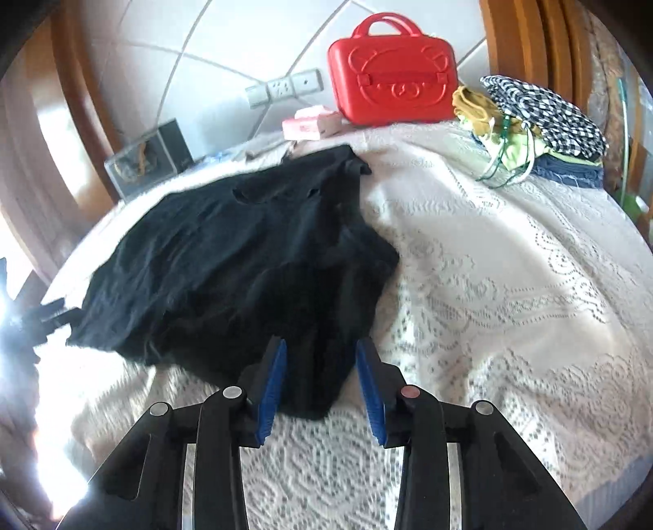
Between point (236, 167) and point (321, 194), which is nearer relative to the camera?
point (321, 194)

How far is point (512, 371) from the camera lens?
0.12 metres

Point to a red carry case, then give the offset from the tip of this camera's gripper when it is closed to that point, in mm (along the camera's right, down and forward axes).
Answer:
(392, 69), offset (155, -490, 260)

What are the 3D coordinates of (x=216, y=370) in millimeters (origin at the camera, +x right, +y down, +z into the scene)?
(-80, 71, 171)

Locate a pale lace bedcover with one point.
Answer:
(490, 265)

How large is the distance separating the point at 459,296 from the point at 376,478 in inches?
5.63

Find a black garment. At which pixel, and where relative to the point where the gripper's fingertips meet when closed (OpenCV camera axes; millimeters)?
(229, 261), offset (-100, -54, 129)

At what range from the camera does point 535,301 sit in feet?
0.49

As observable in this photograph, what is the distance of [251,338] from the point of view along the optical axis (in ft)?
0.61

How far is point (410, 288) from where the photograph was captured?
190 millimetres

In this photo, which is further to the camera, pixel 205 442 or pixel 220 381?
pixel 220 381

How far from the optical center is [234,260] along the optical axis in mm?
256

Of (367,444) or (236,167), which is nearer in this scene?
(367,444)

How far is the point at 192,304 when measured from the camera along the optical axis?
227mm

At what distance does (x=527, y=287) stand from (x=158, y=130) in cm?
86.8

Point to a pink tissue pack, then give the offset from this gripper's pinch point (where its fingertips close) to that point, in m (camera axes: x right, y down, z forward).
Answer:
(312, 122), offset (-0.019, -0.381, 0.352)

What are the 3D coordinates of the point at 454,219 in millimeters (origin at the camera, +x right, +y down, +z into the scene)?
(142, -62, 235)

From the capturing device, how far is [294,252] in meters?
0.23

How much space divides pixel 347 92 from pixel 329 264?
466 millimetres

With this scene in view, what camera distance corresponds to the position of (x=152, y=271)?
0.29 m

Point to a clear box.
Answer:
(150, 158)

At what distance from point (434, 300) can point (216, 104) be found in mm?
965
